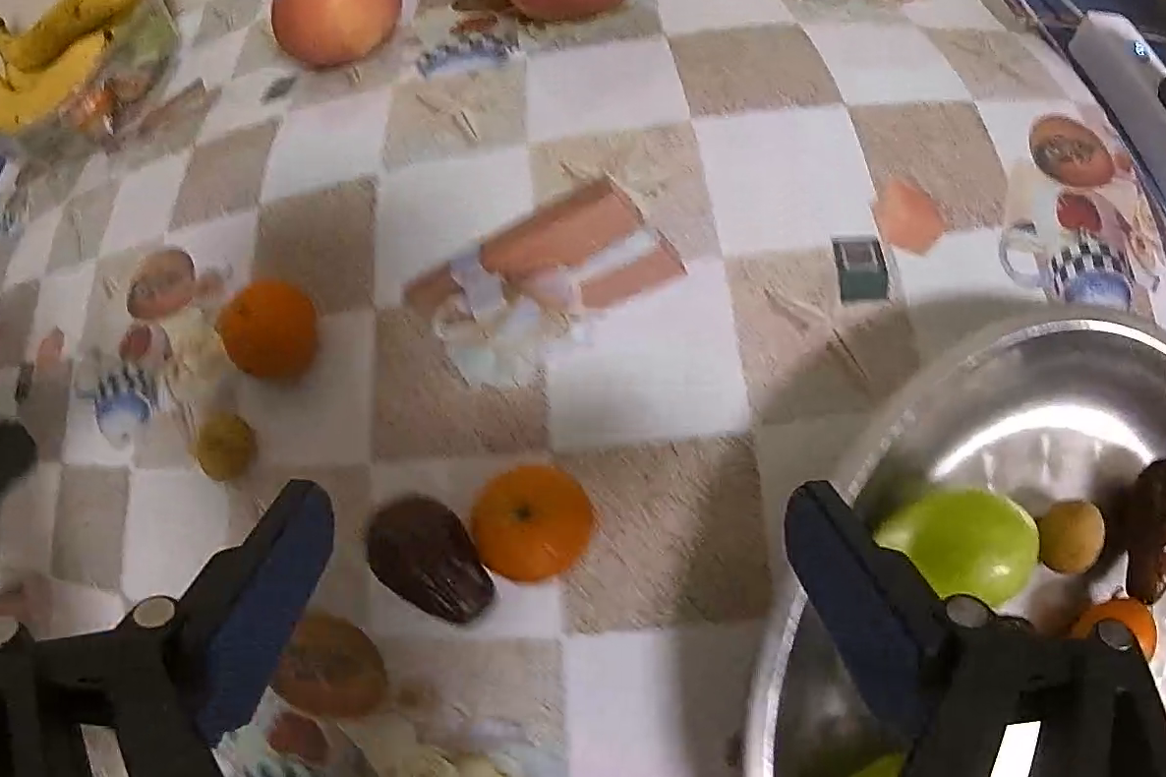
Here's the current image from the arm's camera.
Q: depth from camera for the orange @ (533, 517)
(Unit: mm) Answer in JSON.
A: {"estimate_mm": 162}
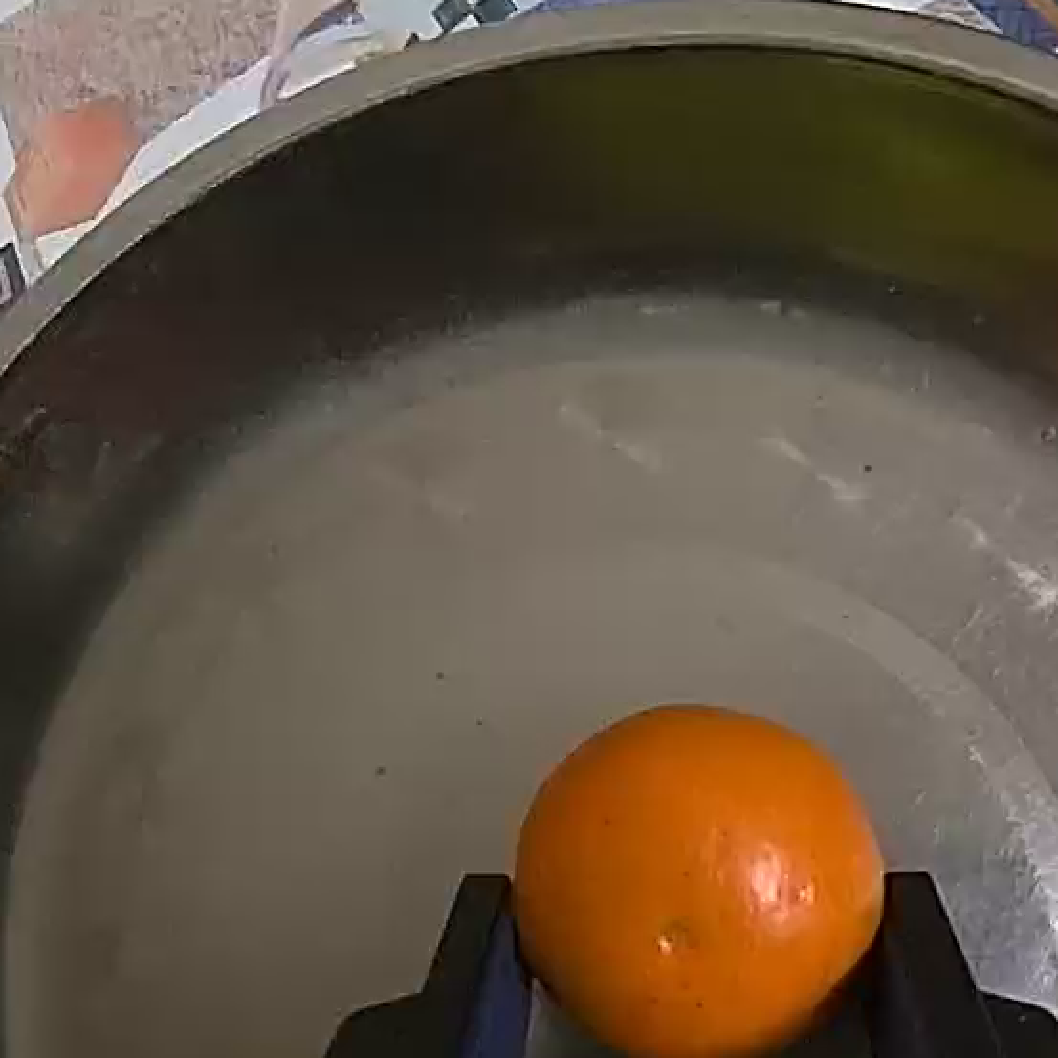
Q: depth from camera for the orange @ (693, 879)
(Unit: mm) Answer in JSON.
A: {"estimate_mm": 103}
